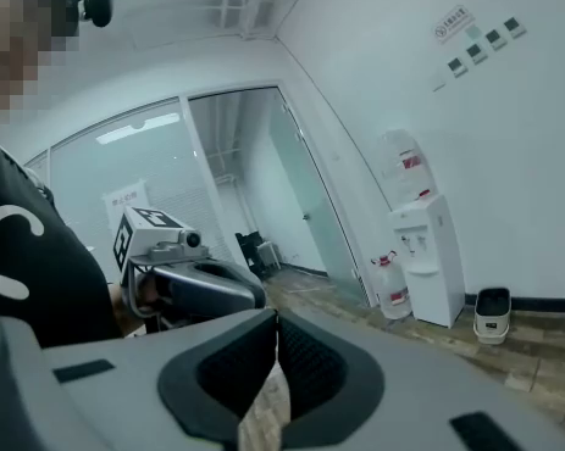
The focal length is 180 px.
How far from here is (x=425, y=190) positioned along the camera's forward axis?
95.9 centimetres

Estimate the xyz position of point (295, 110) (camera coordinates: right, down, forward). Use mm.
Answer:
(128, -1103, 1593)

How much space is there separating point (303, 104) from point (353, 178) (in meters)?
0.889

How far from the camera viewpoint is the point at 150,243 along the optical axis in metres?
0.163

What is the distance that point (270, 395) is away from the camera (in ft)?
3.342

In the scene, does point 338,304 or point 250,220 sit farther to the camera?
point 250,220

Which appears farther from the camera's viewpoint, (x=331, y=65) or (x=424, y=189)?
(x=331, y=65)

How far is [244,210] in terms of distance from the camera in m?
4.269

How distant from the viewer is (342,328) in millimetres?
77

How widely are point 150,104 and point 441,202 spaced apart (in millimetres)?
2284

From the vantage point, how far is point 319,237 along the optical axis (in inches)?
86.16

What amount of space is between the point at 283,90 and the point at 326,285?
2.487m

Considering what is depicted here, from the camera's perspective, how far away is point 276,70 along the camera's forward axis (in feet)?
5.232

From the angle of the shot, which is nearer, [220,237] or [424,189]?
[424,189]

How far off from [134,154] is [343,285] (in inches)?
94.15

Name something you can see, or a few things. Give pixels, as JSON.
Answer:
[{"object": "water dispenser", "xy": [430, 256]}]

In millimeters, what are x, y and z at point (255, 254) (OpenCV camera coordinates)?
(-610, 653, 4138)

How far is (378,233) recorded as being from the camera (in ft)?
4.983
